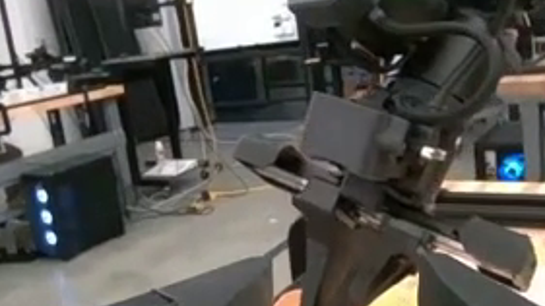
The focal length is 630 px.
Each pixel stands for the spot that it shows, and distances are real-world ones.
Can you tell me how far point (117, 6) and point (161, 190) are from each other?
1450 millimetres

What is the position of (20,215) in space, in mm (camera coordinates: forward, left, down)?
(3737, 1493, 376)

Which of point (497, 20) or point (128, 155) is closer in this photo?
point (497, 20)

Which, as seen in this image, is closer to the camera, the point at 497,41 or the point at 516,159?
the point at 497,41

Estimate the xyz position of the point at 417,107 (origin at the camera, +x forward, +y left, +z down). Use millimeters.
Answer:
(338, -78, -24)

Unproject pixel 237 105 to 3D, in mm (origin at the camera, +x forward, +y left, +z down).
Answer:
(5723, 312, -425)

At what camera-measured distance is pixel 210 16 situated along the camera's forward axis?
5.118 meters

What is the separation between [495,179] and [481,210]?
2082mm

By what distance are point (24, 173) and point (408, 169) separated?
3.595 meters

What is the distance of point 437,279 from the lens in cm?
9.4

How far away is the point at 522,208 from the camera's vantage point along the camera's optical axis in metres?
0.764

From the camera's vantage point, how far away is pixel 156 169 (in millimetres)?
4755

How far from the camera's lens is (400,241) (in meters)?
0.337

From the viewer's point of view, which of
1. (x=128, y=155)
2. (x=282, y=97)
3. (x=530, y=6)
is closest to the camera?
(x=530, y=6)

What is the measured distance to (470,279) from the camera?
0.294 ft

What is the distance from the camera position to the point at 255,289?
9.1 cm

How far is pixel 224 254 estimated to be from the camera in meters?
3.327

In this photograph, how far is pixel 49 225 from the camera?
3.614 meters

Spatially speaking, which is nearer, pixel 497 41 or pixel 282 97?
pixel 497 41

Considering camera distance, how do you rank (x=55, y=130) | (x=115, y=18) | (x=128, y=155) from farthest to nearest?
(x=115, y=18), (x=128, y=155), (x=55, y=130)

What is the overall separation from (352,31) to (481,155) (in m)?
2.719

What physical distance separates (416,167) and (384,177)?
2.1cm

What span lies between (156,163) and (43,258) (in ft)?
4.829
